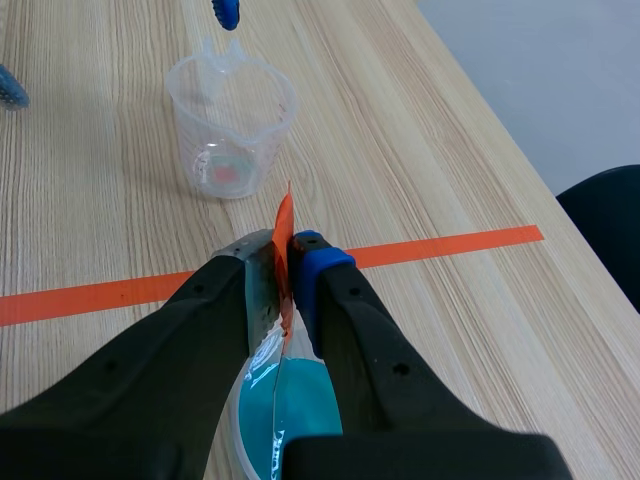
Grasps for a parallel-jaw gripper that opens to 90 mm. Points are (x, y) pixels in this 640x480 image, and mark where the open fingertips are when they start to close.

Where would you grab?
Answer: [[134, 129], [215, 113]]

